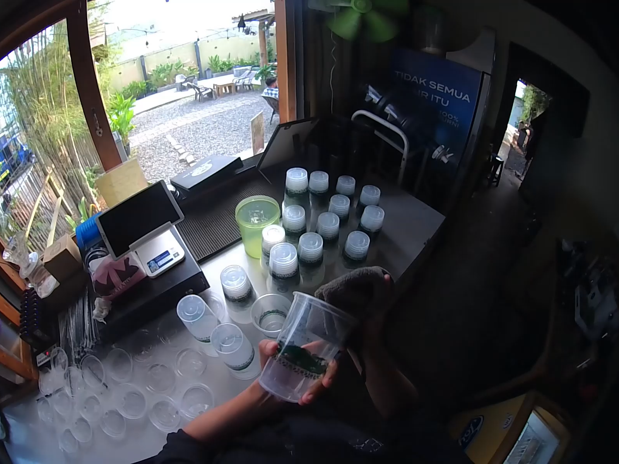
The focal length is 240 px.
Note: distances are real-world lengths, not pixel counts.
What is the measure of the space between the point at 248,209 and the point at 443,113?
1021mm

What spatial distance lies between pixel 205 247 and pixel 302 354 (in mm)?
581

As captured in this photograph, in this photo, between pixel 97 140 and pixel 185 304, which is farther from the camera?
pixel 97 140

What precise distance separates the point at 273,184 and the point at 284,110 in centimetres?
34.3

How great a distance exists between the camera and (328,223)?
24.64 inches

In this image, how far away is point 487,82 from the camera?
68.2 cm

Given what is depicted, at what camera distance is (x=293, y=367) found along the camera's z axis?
0.710 feet

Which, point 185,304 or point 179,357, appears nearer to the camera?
point 185,304

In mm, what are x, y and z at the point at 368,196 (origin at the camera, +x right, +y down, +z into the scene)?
(179, -106, 696)

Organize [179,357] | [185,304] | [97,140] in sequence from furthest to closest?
[97,140]
[179,357]
[185,304]

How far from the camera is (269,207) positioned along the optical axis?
0.717m

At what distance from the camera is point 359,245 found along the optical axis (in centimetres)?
58.7

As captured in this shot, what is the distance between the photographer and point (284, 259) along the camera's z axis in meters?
0.494

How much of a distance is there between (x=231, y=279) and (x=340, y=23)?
0.851m

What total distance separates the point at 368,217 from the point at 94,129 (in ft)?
2.909

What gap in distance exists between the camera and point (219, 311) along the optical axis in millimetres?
568

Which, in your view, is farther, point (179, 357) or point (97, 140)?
point (97, 140)

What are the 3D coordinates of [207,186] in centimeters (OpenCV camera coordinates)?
(-47.1, -21.0, 101.4)

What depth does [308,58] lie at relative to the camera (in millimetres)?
772

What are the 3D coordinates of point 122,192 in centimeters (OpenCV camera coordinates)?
(-56.0, -11.6, 54.8)

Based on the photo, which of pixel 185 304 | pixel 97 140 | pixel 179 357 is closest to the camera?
pixel 185 304

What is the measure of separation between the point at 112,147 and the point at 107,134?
50mm

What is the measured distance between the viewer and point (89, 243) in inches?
18.30
